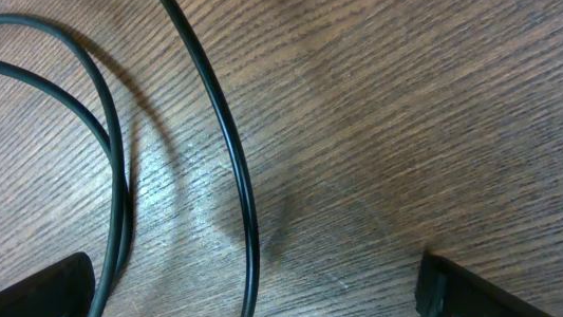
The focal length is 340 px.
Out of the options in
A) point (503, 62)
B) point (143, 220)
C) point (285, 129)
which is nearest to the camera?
point (503, 62)

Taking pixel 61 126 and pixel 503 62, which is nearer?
pixel 503 62

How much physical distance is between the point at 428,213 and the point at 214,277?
2.98 inches

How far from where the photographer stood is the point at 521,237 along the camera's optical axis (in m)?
0.093

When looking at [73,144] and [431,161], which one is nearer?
[431,161]

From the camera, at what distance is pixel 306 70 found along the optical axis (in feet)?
0.339

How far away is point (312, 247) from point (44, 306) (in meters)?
0.073

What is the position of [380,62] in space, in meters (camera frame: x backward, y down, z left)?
(-0.097, -0.027, -0.028)

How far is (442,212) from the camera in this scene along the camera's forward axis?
0.098 metres

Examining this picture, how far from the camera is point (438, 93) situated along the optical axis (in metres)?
0.094

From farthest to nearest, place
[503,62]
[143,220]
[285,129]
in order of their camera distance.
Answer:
[143,220] > [285,129] > [503,62]

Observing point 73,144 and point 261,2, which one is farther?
point 73,144

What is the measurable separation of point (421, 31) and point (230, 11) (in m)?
0.058

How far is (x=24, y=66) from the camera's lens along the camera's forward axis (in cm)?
14.0

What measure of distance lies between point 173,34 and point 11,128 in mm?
97

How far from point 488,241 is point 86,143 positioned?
5.66 inches

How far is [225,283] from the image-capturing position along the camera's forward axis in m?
0.124

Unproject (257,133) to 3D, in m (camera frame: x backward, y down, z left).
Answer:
(-0.111, -0.008, 0.008)

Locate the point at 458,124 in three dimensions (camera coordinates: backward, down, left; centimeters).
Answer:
(-9.3, -0.9, -4.7)

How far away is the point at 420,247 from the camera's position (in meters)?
0.101

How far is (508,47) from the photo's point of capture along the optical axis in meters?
0.087

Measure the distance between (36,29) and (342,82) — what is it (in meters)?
0.130

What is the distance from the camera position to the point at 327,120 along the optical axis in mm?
104
